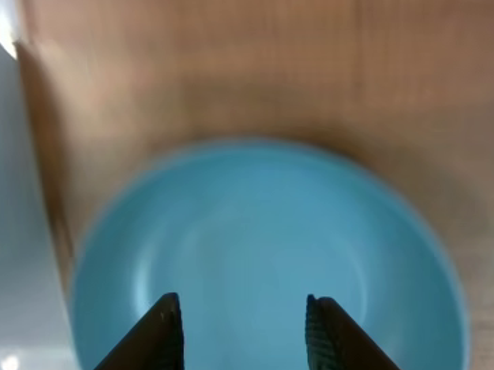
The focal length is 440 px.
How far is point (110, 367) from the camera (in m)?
0.061
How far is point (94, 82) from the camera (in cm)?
26.4
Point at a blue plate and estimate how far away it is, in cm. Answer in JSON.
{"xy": [257, 223], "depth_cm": 26.1}
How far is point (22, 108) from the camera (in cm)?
27.2
